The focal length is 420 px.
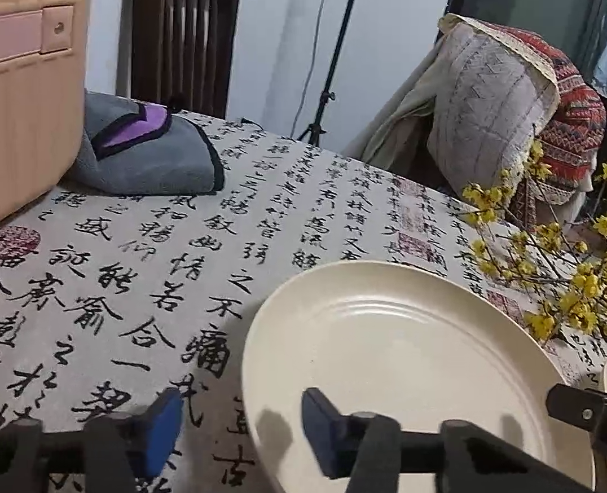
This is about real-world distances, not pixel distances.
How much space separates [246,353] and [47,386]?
0.305 feet

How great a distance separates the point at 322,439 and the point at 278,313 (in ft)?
0.338

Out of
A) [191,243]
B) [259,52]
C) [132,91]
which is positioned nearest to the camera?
[191,243]

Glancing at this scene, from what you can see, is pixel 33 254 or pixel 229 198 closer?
pixel 33 254

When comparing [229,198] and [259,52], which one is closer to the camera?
[229,198]

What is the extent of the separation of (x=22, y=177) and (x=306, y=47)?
1.530 metres

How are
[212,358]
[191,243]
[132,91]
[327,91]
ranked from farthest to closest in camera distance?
[327,91], [132,91], [191,243], [212,358]

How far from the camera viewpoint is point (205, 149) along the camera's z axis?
386 millimetres

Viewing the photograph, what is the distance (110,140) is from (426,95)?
860 millimetres

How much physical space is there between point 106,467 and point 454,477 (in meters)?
0.067

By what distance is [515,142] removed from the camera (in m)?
0.776

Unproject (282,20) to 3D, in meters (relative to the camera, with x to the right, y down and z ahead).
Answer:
(-0.055, -0.911, 1.519)

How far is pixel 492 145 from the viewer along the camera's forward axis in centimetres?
81.0

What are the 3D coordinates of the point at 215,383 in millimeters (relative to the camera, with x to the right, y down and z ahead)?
(-41, 65, 190)

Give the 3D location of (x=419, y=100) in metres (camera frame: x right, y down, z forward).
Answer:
(0.300, -0.371, 0.997)

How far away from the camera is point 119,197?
302 mm

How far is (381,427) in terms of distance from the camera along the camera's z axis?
93 millimetres

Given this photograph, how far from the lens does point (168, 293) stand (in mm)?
231

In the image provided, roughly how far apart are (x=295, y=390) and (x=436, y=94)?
95.5cm

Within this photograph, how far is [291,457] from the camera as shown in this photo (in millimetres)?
151

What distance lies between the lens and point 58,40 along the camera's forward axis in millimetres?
205

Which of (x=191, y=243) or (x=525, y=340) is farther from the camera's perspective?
(x=191, y=243)

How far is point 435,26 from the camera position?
1.547m
